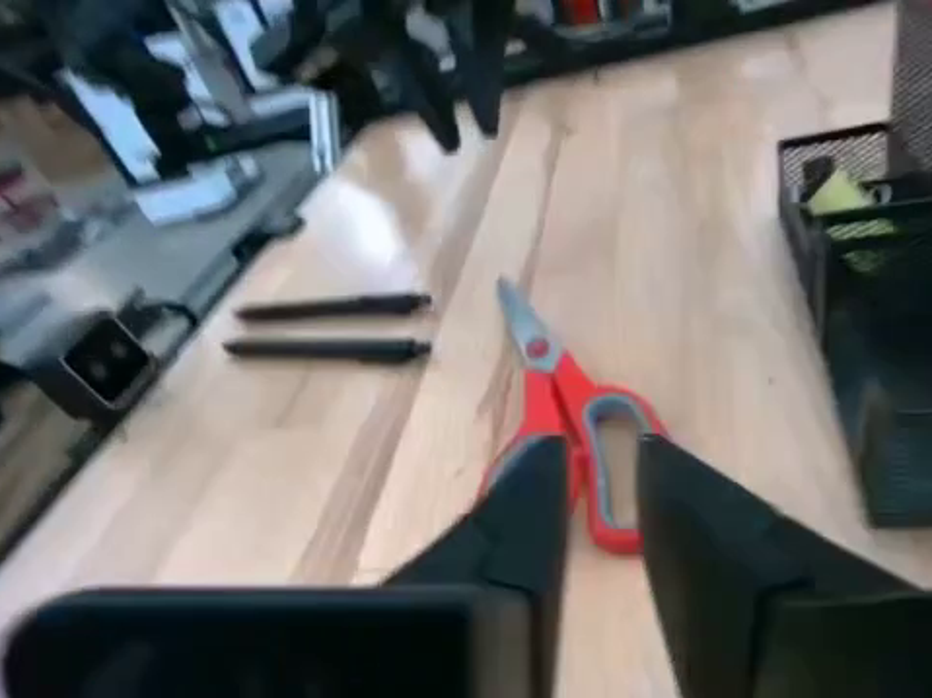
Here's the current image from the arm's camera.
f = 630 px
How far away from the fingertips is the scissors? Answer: Approx. 15.7 cm
